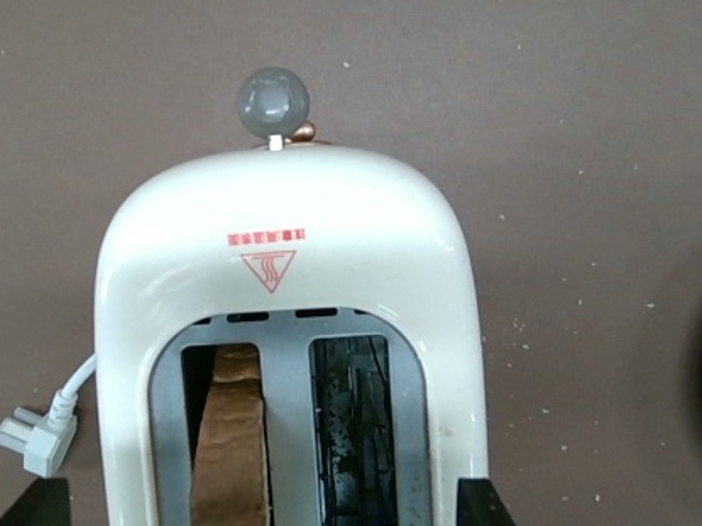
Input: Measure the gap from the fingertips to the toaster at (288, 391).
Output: 5.1 cm.
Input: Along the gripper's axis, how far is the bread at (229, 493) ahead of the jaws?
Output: Around 0.5 cm forward.
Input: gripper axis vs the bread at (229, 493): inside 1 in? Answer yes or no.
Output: Yes.
